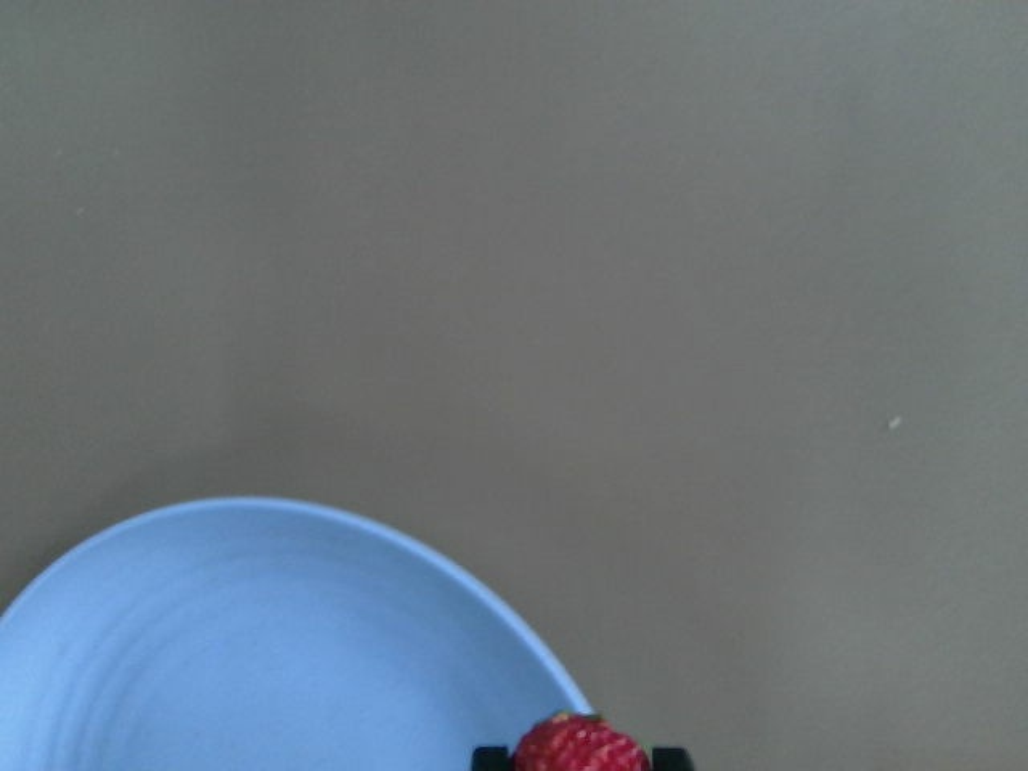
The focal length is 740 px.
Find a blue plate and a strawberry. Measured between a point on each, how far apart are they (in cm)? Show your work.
Blue plate: at (222, 633), depth: about 24.3 cm
Strawberry: at (566, 742), depth: about 14.0 cm
Offset in the image plane: about 10.7 cm
Depth offset = 24.3 - 14.0 = 10.3 cm
Distance = sqrt(offset in the image plane^2 + depth offset^2) = sqrt(10.7^2 + 10.3^2) = 14.9 cm
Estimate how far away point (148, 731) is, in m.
0.248
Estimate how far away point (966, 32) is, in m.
0.209
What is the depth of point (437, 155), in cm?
23.8
